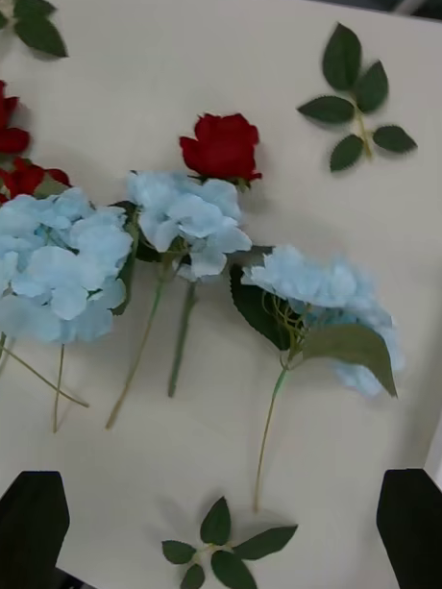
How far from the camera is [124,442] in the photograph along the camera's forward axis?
0.45m

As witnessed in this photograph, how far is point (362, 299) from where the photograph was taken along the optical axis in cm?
31.4

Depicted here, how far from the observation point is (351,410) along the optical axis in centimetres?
39.9

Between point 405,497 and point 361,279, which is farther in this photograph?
point 361,279

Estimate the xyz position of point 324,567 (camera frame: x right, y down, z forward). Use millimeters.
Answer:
(111, 293, 403)

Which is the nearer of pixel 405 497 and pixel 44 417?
pixel 405 497

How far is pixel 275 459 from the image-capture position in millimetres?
413

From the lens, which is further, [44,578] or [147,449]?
[147,449]

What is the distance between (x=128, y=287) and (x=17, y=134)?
0.887 feet

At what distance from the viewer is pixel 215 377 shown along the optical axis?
1.397 ft

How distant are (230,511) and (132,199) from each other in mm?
362

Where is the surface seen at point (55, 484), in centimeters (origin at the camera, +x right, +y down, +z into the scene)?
(-4.2, 4.8, 9.3)

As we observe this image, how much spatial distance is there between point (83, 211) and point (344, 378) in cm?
31.8

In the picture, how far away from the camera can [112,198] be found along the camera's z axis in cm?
45.0

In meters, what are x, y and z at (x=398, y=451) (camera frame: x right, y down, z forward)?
(0.183, 0.162, 0.391)

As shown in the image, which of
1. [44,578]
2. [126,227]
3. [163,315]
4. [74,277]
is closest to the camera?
[44,578]

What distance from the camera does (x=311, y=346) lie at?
1.111ft

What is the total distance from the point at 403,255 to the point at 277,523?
0.32 m

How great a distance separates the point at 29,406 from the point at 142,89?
0.41 m

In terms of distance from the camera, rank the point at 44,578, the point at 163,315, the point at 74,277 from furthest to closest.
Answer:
the point at 163,315, the point at 74,277, the point at 44,578

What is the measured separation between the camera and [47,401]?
464 mm

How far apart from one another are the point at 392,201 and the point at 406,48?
0.16m

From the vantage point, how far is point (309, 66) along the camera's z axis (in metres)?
0.41
